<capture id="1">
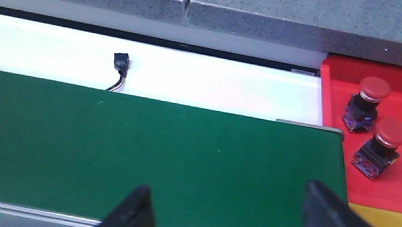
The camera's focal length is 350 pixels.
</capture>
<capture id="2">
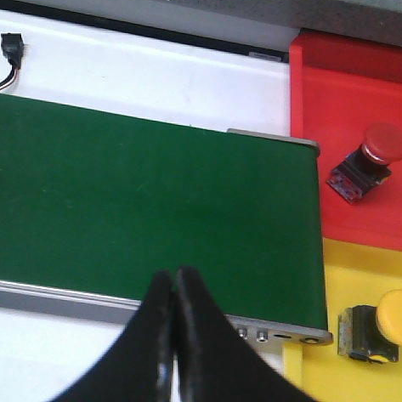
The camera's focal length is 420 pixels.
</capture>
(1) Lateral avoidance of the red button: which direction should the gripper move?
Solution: left
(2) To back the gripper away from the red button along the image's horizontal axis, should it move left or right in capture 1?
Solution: left
